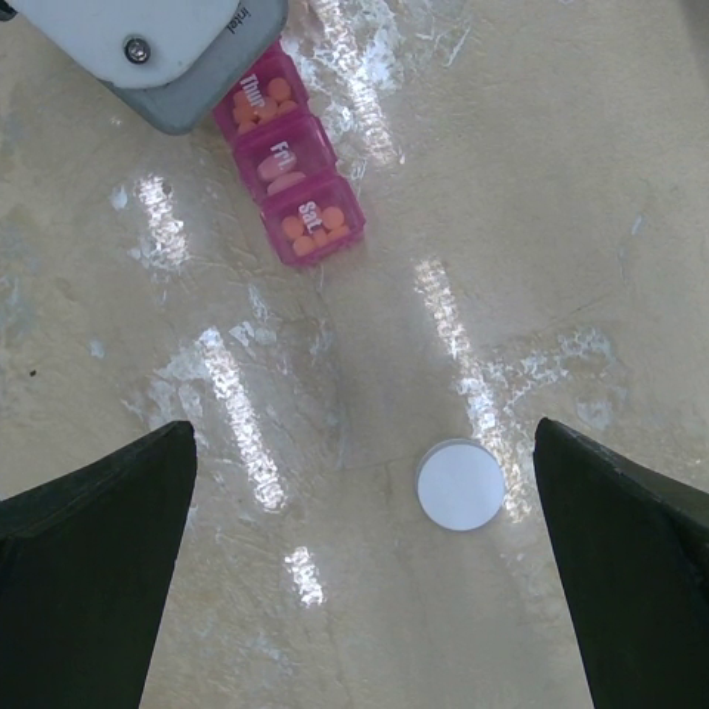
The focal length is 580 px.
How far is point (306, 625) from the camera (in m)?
0.27
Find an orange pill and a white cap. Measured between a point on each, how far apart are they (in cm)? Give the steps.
Orange pill: pixel (333, 217), depth ≈ 24.7 cm
White cap: pixel (461, 480), depth ≈ 25.6 cm
Difference across the image ≈ 12.6 cm
Depth difference = 25.6 - 24.7 = 0.9 cm
Total distance = √(difference across the image² + depth difference²) = √(12.6² + 0.9²) = 12.6 cm
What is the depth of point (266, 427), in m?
0.27
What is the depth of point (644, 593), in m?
0.09
